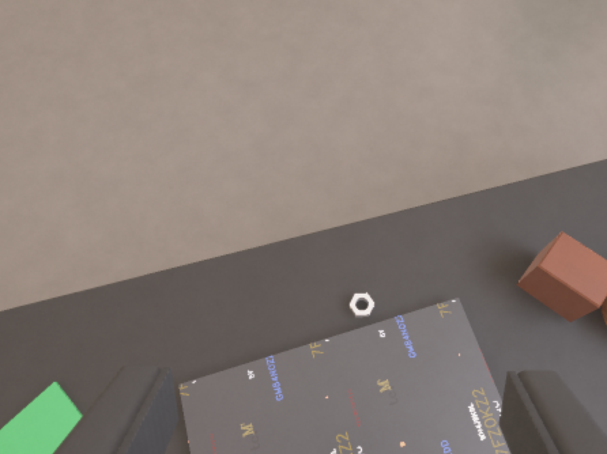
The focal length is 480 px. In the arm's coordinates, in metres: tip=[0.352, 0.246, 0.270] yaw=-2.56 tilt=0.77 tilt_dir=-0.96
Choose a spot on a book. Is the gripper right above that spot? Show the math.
Book: pixel (354, 446)
Going straight down, the gripper lands at: (345, 423)
Gap right in the picture ≈ 0.006 m
Gap up in the picture ≈ -0.015 m
Picture right, in the arm's axes = (cos(yaw), sin(yaw)) = (cos(-2.56), sin(-2.56)) = (-0.836, -0.549)
Picture up, in the arm's axes = (-sin(yaw), cos(yaw)) = (0.549, -0.836)
Move = gap right × picture right + gap up × picture up = 0.006 × (-0.836, -0.549) + (-0.015) × (0.549, -0.836) = (-0.013, 0.009) m
New position = tip + move = (0.352, 0.246) + (-0.013, 0.009) = (0.339, 0.255) m
Distance to move = √((-0.013)² + 0.009²) = 0.016 m
Lined up (within 0.02 m)? 0.016 < 0.02, so yes
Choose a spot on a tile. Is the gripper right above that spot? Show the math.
Tile: pixel (19, 450)
Going straight down, the gripper lands at: (345, 423)
Gap right in the picture ≈ -0.225 m
Gap up in the picture ≈ -0.022 m
Picture right, in the arm's axes = (cos(yaw), sin(yaw)) = (cos(-2.56), sin(-2.56)) = (-0.836, -0.549)
Picture up, in the arm's axes = (-sin(yaw), cos(yaw)) = (0.549, -0.836)
Move = gap right × picture right + gap up × picture up = -0.225 × (-0.836, -0.549) + (-0.022) × (0.549, -0.836) = (0.176, 0.142) m
New position = tip + move = (0.352, 0.246) + (0.176, 0.142) = (0.528, 0.388) m
Distance to move = √(0.176² + 0.142²) = 0.226 m
Lined up (within 0.02 m)? 0.226 ≥ 0.02, so no
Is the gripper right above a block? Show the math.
Block: pixel (569, 277)
Going straight down, the gripper lands at: (345, 423)
Gap right in the picture ≈ 0.150 m
Gap up in the picture ≈ 0.093 m
Picture right, in the arm's axes = (cos(yaw), sin(yaw)) = (cos(-2.56), sin(-2.56)) = (-0.836, -0.549)
Picture up, in the arm's axes = (-sin(yaw), cos(yaw)) = (0.549, -0.836)
Move = gap right × picture right + gap up × picture up = 0.150 × (-0.836, -0.549) + 0.093 × (0.549, -0.836) = (-0.074, -0.160) m
New position = tip + move = (0.352, 0.246) + (-0.074, -0.160) = (0.278, 0.086) m
Distance to move = √((-0.074)² + (-0.160)²) = 0.176 m
Lined up (within 0.02 m)? 0.176 ≥ 0.02, so no
